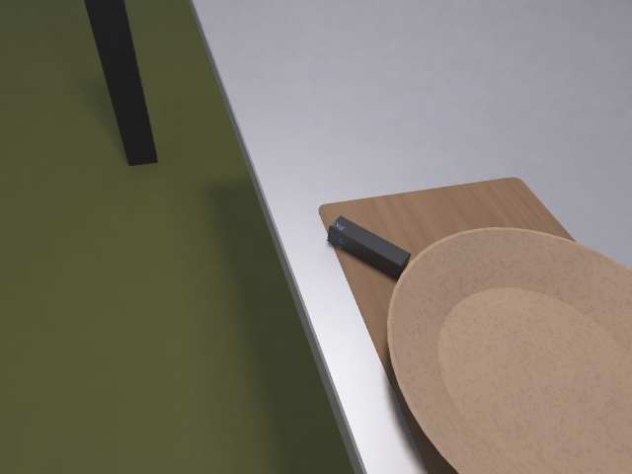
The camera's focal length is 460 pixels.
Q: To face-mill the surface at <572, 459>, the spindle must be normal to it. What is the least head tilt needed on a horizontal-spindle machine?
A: 90°
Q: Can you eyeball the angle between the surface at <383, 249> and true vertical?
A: 89°
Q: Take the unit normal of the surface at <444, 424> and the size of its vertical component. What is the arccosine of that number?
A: 35°
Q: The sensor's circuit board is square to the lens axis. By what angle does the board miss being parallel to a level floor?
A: 43°
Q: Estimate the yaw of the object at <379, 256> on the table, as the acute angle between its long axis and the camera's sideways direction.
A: 35°
